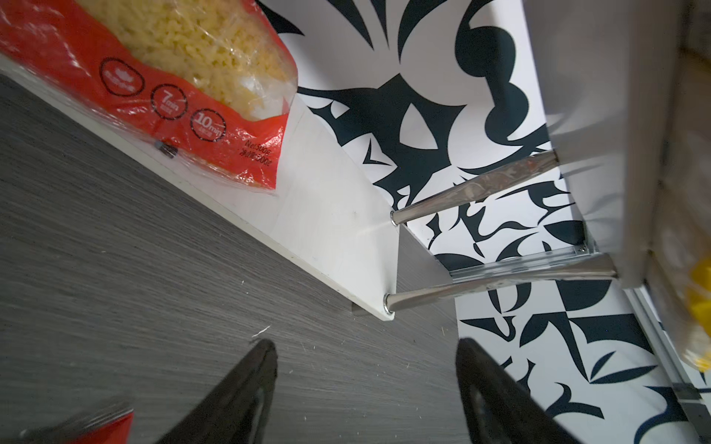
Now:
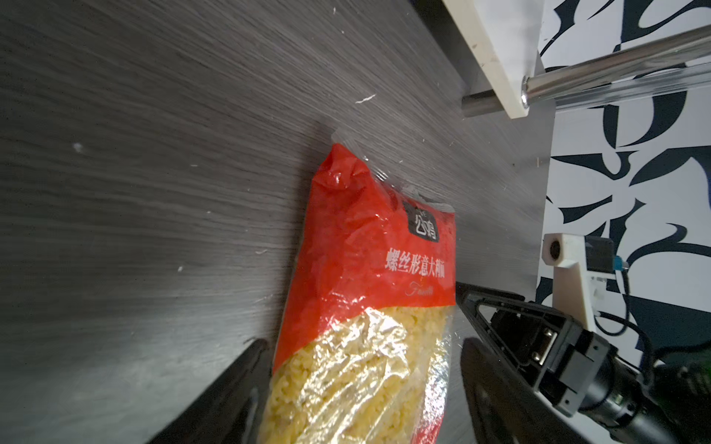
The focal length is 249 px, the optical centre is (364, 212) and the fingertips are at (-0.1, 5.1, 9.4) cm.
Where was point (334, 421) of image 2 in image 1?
out of view
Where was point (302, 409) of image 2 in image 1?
out of view
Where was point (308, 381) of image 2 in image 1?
out of view
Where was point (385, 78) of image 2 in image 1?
[279, 312]
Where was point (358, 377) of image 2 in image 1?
out of view
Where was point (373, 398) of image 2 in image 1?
out of view
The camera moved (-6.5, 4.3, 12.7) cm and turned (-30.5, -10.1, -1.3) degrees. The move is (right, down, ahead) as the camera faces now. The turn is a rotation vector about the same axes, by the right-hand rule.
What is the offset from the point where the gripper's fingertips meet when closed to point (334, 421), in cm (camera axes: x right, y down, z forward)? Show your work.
In image 1: out of view, so can't triangulate
Depth by eye: about 13.5 cm
Right of the camera: about -1.6 cm
Down from the camera: about 10.7 cm
Offset = (right, down, depth) - fingertips = (-1.6, 10.7, 13.5) - (-0.1, 5.1, 9.4) = (-1.5, 5.6, 4.1) cm
Between the fingers? no
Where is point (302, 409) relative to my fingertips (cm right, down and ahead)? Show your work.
In image 1: out of view, so can't triangulate
Depth by eye: about 12.5 cm
Right of the camera: about -3.1 cm
Down from the camera: about 9.3 cm
Offset = (right, down, depth) - fingertips = (-3.1, 9.3, 12.5) - (-0.1, 5.1, 9.4) = (-3.0, 4.2, 3.1) cm
Between the fingers? no
